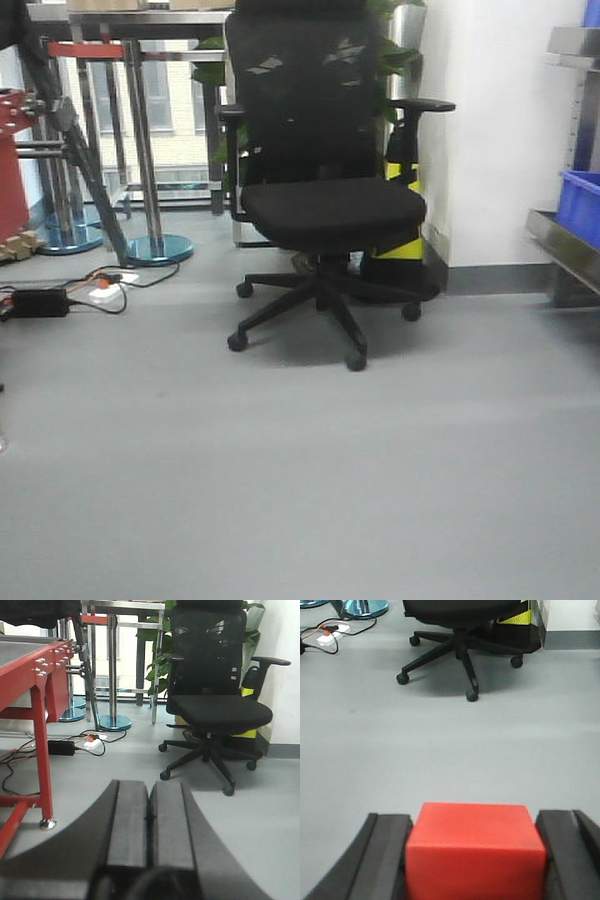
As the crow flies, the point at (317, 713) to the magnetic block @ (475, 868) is 177 cm.
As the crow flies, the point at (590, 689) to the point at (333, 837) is 129 cm.
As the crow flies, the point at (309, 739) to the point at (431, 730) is 50 cm.
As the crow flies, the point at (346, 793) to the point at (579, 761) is 86 cm.
